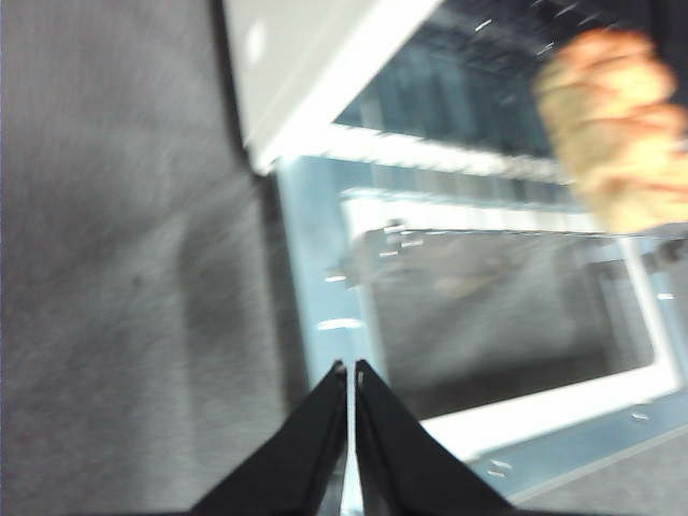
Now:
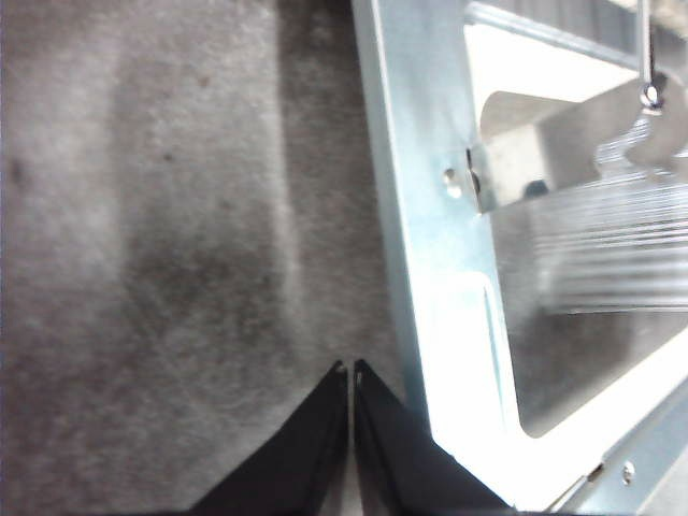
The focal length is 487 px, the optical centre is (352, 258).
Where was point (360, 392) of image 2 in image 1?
on the gripper
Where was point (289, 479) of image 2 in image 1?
on the gripper
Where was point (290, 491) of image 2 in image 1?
on the gripper
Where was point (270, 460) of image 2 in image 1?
on the gripper
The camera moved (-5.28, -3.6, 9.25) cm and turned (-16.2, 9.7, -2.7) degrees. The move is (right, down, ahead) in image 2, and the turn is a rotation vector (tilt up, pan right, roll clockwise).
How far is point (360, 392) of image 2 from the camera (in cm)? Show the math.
Match in image 1: it moves with the camera, so can't triangulate
Depth ≈ 9.9 cm
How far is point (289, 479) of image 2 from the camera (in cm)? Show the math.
Match in image 1: it moves with the camera, so can't triangulate
Depth ≈ 7.2 cm
